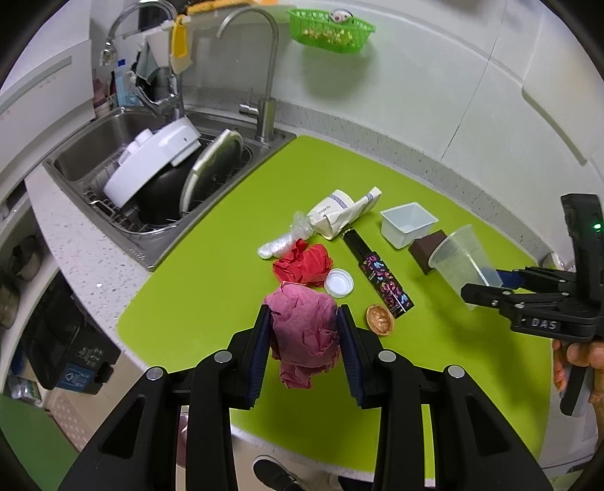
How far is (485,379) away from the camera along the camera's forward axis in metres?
0.209

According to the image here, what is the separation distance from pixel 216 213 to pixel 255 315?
0.499ft

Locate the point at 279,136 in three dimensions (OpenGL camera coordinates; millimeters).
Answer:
(-53, 253, -448)

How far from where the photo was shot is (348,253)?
29.1cm

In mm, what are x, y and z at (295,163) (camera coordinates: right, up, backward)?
(-16, 164, -391)

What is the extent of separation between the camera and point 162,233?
0.261m

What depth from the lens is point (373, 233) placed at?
320 millimetres

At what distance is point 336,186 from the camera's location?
0.369m

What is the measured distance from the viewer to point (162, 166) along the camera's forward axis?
295 mm

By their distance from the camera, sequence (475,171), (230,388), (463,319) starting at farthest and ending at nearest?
1. (475,171)
2. (463,319)
3. (230,388)

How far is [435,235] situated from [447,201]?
17.6 centimetres

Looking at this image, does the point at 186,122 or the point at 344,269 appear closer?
the point at 344,269

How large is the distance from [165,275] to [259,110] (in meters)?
0.345

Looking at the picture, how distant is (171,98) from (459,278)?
655 millimetres

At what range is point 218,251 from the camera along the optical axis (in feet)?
0.852

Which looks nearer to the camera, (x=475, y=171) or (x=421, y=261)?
(x=421, y=261)

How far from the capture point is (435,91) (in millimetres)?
310

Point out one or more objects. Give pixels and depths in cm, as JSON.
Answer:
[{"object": "green mat", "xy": [211, 264], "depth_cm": 24.7}]
